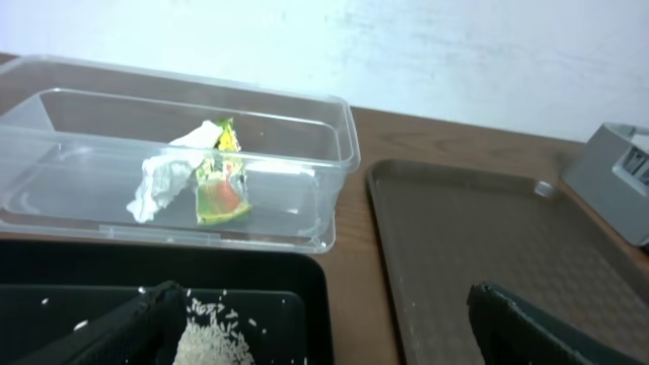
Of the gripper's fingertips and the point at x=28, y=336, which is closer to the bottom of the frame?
the point at x=28, y=336
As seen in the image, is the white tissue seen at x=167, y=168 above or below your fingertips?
above
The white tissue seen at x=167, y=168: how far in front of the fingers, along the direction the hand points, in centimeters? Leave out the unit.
16.3
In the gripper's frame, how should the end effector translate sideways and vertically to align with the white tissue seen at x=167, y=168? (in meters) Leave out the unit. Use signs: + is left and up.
+0.123, -0.030
